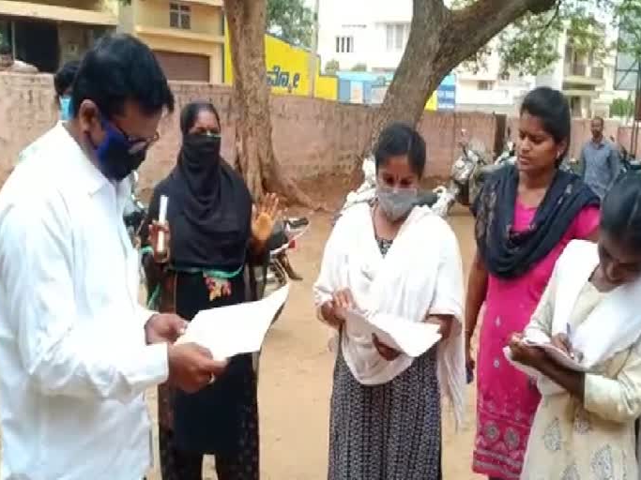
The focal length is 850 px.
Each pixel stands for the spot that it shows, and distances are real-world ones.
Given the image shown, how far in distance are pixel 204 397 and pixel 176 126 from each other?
9.11 m

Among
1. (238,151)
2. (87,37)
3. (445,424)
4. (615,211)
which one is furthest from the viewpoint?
(87,37)

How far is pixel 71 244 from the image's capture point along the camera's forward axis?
1.64m

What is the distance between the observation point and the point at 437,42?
1108cm

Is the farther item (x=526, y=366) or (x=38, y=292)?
(x=526, y=366)

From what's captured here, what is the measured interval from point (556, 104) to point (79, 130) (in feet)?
5.41

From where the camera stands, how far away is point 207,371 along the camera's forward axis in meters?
1.73

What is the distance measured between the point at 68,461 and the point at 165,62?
1917 centimetres

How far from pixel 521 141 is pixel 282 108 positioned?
422 inches

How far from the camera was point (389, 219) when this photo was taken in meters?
2.93

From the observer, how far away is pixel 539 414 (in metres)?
2.27

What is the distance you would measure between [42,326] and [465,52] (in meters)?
10.3

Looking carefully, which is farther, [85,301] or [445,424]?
[445,424]

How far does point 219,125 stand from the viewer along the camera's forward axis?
337cm

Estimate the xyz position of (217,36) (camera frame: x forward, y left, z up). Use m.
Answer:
(21.12, 2.57, 5.09)

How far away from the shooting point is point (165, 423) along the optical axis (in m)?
3.32

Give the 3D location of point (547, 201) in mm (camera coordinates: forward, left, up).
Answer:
(2738, -739, 127)

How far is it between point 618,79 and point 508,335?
26.6 metres

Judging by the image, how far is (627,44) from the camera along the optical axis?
21.2 meters

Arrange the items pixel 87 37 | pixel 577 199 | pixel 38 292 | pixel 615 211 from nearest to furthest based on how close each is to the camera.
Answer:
1. pixel 38 292
2. pixel 615 211
3. pixel 577 199
4. pixel 87 37

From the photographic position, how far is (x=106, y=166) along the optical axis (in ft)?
5.75

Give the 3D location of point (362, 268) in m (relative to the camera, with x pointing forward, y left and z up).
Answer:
(2.86, -0.14, -0.10)

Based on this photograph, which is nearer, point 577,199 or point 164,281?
point 577,199
